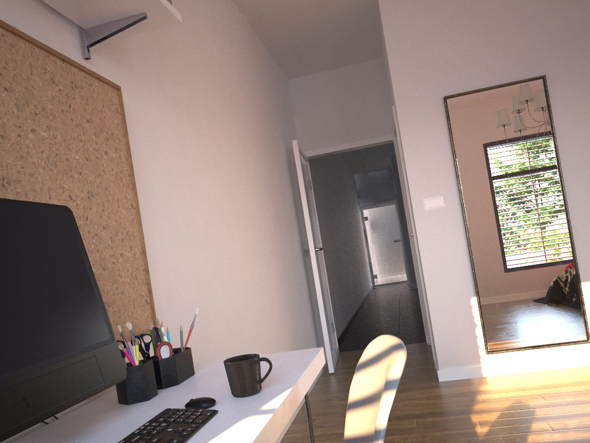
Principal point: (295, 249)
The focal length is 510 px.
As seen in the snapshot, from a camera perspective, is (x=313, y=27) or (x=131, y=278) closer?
(x=131, y=278)

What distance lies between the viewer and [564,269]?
11.5 feet

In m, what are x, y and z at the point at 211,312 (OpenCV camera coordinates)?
(-0.38, 0.28, 2.32)

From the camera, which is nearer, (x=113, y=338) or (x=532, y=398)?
(x=113, y=338)

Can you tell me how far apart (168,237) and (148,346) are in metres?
0.73

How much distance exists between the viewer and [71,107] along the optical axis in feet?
4.69

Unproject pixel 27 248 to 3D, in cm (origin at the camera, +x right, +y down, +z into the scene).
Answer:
(-52, 0, 99)

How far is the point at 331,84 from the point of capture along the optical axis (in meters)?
5.28

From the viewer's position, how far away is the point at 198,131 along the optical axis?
2.52m

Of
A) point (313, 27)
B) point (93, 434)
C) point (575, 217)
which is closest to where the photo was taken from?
point (93, 434)

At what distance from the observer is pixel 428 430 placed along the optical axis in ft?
9.15

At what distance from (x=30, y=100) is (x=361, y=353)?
4.29 metres

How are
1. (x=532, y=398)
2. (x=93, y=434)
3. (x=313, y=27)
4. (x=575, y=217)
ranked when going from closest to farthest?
(x=93, y=434), (x=532, y=398), (x=575, y=217), (x=313, y=27)

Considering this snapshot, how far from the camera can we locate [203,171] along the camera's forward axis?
251 cm

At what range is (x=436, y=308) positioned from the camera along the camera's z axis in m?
3.69

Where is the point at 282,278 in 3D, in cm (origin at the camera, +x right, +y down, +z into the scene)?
(-9, 21, 372)

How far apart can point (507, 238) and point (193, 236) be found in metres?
2.35

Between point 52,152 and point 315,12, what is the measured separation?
3.21 metres

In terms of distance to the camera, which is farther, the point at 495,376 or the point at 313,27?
the point at 313,27

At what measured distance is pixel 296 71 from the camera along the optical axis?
5.16 m

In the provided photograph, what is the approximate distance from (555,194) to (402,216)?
7.64 meters

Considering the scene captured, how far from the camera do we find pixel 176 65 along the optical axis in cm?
237

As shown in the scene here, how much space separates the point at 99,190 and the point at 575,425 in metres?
2.46
